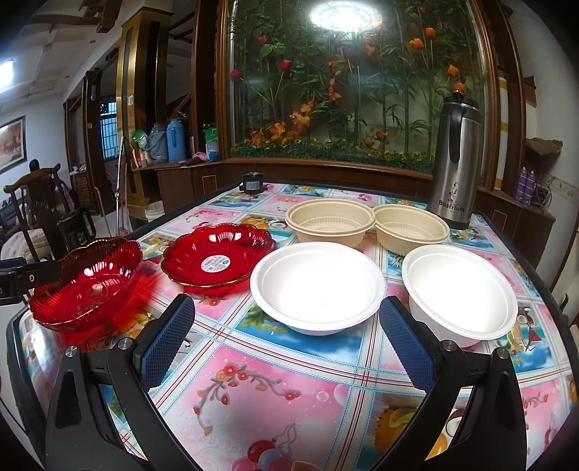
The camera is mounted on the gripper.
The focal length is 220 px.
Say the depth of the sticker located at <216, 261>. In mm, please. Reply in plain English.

Maybe 312 mm.

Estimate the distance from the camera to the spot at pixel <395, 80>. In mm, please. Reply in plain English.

Approximately 930 mm.

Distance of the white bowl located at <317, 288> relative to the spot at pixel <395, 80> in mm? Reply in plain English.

Approximately 1312 mm.

